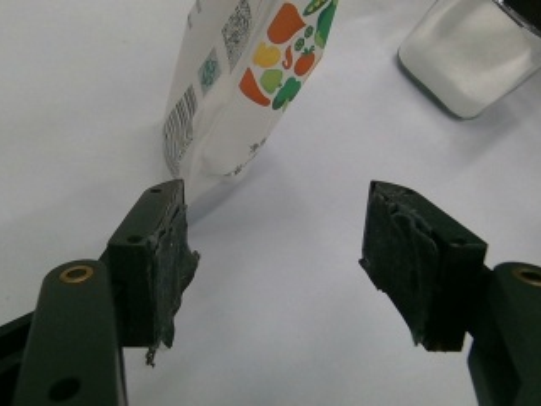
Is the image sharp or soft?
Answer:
Slightly soft and grainy
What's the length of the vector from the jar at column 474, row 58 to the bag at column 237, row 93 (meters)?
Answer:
0.178
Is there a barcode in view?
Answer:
Yes, there is a barcode printed on the white package.
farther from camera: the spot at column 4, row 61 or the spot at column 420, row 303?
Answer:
spot at column 4, row 61
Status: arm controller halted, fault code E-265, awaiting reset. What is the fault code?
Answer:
E-265
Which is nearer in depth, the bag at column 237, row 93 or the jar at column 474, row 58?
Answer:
bag
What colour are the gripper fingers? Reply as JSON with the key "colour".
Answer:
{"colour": "black"}
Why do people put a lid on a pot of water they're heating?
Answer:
A lid traps heat, so the water boils faster.
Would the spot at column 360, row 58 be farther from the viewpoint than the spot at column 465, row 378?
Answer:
yes
